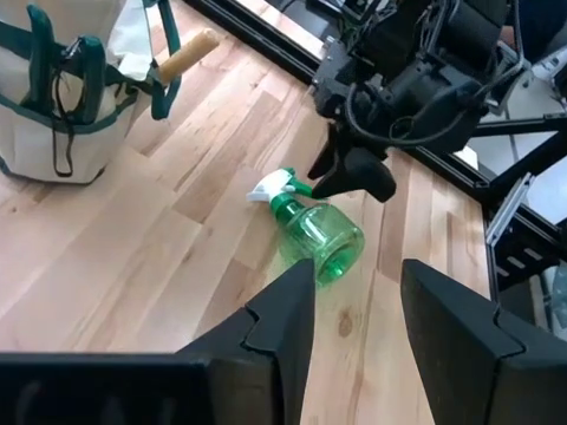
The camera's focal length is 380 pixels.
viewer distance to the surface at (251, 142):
548 mm
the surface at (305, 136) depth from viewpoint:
613 mm
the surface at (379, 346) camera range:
448 mm
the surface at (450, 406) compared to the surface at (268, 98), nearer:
The surface at (450, 406)
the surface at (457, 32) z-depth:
342 mm
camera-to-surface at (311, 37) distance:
799 mm
